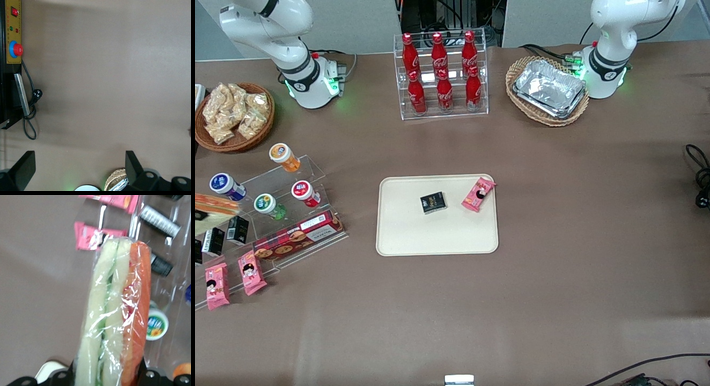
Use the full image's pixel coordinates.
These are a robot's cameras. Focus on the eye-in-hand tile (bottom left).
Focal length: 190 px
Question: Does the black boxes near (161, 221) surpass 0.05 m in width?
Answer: no

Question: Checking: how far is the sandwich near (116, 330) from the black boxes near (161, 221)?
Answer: The distance of the sandwich near (116, 330) from the black boxes near (161, 221) is about 0.261 m.

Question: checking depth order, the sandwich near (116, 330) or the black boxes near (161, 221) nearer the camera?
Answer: In the comparison between the sandwich near (116, 330) and the black boxes near (161, 221), the closer to the camera is the sandwich.

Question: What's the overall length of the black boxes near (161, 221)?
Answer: The length of the black boxes near (161, 221) is about 0.073 m.

